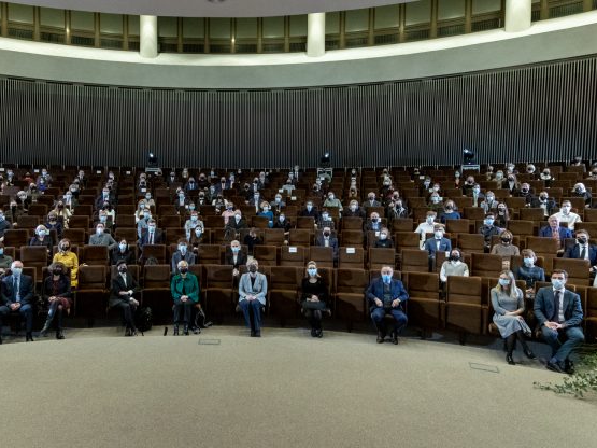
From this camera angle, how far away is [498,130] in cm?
1495

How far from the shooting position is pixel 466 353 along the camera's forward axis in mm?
5628

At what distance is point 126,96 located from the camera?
1536cm

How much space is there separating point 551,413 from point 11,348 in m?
4.76

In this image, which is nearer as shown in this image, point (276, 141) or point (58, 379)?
point (58, 379)

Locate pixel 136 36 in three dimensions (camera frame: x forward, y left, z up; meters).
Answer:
(15.31, 4.94, 5.71)

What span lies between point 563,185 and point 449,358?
670cm

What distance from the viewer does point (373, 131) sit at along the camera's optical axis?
52.7 ft

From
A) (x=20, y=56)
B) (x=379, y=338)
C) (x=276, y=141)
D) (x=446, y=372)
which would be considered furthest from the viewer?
(x=276, y=141)

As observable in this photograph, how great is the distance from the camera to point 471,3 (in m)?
14.8

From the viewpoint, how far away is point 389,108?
52.0 ft

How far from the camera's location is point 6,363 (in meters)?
4.40

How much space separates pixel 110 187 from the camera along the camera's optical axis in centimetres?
1107

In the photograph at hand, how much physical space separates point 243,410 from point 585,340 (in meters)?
3.84

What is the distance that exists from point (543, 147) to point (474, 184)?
4461 millimetres

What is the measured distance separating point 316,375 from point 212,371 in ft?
2.92

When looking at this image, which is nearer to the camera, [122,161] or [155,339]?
[155,339]

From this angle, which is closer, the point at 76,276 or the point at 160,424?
the point at 160,424

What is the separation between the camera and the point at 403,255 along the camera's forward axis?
7350mm

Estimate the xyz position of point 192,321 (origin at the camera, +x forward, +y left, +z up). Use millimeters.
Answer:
(6477, 1355, -1234)

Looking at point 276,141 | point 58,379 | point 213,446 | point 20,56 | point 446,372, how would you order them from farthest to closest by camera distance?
point 276,141 → point 20,56 → point 446,372 → point 58,379 → point 213,446

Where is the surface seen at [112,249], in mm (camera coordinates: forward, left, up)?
(7386, 2742, -373)

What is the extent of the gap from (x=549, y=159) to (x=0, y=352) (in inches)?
542
